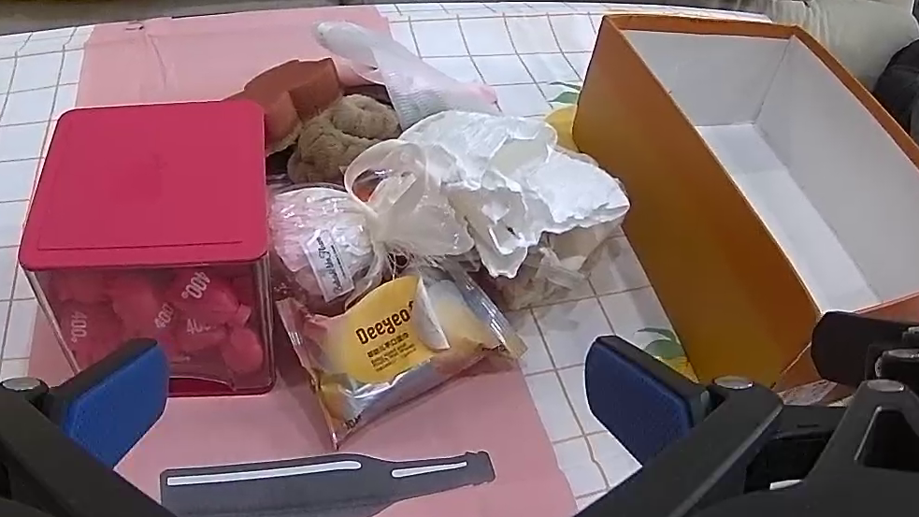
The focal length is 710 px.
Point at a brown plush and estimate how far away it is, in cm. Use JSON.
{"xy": [341, 131], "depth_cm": 47.6}
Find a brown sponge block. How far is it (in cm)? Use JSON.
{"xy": [294, 93], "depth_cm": 50.4}
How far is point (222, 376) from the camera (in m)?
0.366
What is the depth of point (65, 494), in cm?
6.8
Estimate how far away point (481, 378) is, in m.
0.399
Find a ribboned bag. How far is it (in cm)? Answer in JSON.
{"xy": [323, 252], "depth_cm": 36.9}
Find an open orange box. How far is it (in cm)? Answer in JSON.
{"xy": [739, 248], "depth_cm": 35.9}
